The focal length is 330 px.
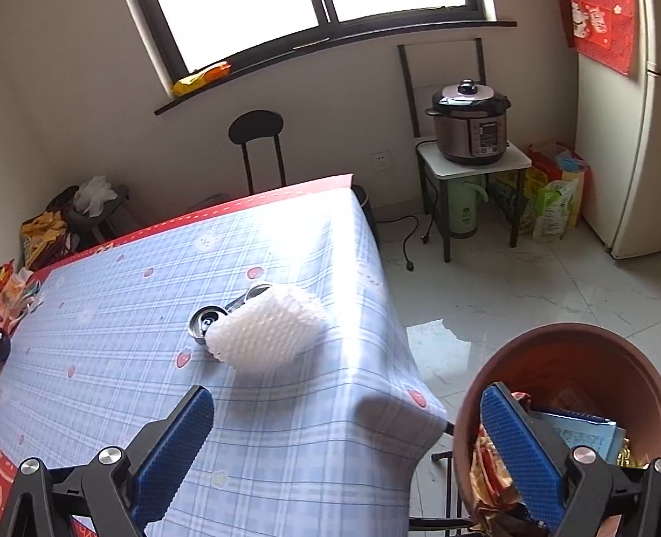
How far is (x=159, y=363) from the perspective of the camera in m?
0.404

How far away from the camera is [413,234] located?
1.544 metres

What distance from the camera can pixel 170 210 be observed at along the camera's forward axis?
1548mm

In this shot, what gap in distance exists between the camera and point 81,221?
3.847ft

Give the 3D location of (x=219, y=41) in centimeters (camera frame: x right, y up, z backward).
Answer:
(-49.5, 101.0, -115.6)

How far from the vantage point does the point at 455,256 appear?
138.1 centimetres

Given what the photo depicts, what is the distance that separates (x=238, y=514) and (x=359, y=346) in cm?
20.0

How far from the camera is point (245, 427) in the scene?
30.2cm

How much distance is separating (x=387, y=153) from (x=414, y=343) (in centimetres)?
85.3

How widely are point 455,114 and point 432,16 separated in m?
0.620

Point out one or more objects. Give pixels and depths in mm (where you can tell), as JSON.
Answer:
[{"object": "rice cooker", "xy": [470, 124], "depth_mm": 954}, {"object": "black stool", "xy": [256, 125], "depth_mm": 1144}, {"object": "brown bin", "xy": [633, 364]}, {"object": "blue packet", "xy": [586, 430], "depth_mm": 240}, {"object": "crushed blue drink can", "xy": [208, 322]}, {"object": "white foam net sleeve", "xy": [268, 333]}]

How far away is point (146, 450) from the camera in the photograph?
0.232ft

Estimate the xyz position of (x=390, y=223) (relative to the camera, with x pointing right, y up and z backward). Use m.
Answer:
(0.298, 0.229, -1.649)

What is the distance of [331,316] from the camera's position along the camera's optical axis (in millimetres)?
341

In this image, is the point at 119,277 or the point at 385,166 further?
the point at 385,166

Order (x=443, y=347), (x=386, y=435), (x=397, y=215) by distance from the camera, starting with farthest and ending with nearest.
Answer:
1. (x=397, y=215)
2. (x=443, y=347)
3. (x=386, y=435)

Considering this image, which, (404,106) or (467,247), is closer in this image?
(404,106)

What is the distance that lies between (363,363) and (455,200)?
120.1 cm
